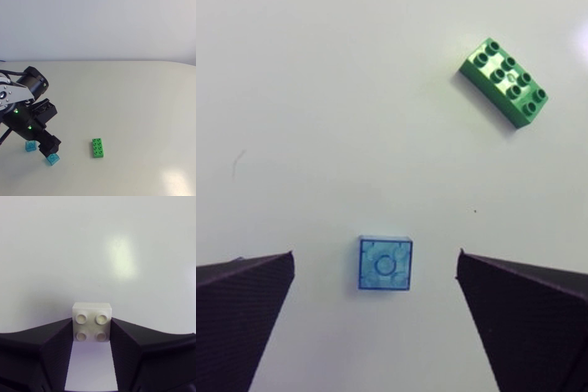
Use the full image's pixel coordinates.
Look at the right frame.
1. Give me the width of the blue brick at 385,263, please. Give it in cm. Return JSON.
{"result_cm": 3.0}
